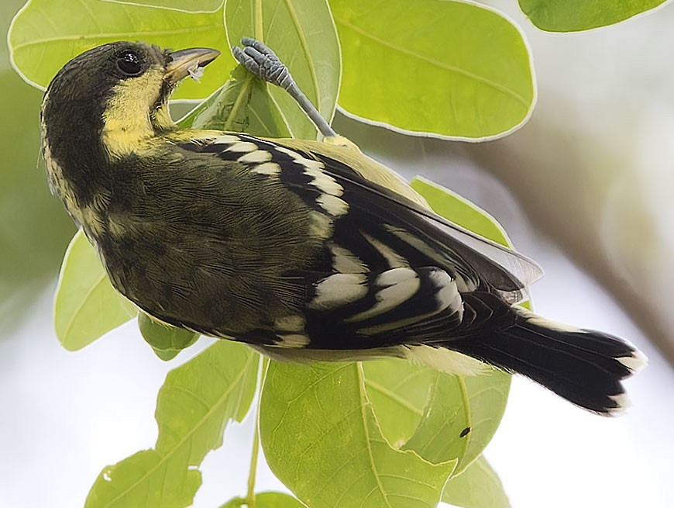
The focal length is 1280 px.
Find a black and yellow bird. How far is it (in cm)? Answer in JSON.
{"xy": [293, 240], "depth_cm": 23.2}
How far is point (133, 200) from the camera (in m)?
0.24
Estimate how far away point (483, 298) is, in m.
0.23
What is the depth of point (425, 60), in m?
0.29
